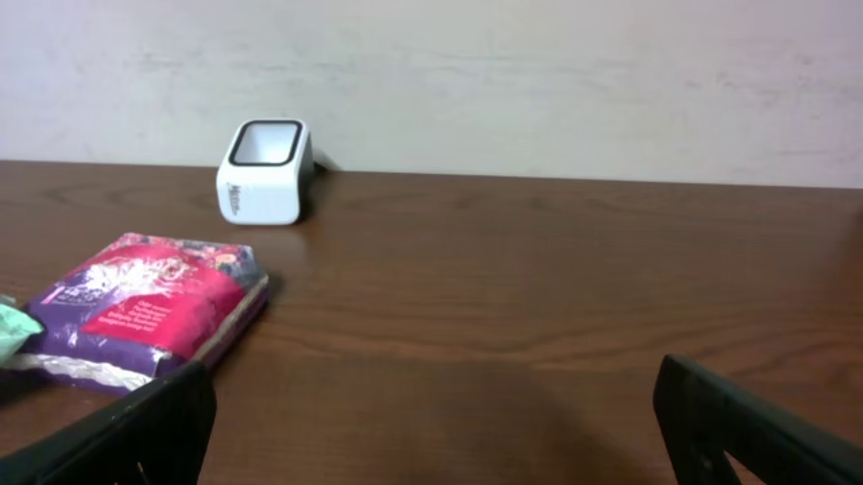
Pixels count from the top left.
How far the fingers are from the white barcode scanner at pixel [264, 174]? 41.0 cm
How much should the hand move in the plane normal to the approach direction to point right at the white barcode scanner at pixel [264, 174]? left 17.1 cm and down 5.4 cm
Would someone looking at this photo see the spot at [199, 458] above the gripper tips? no
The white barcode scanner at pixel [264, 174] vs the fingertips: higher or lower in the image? higher
